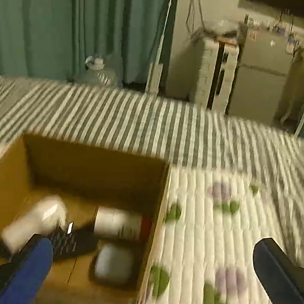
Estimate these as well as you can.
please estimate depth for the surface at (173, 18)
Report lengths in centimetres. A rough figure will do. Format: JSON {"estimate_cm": 195}
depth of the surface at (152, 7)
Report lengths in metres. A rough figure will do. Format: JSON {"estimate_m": 1.95}
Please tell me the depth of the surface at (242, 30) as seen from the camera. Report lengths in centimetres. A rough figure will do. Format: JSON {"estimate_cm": 164}
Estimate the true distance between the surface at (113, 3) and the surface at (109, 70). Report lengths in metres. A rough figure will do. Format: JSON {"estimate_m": 0.80}
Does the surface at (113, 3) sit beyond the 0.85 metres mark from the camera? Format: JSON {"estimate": true}
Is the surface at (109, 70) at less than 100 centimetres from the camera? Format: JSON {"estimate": false}
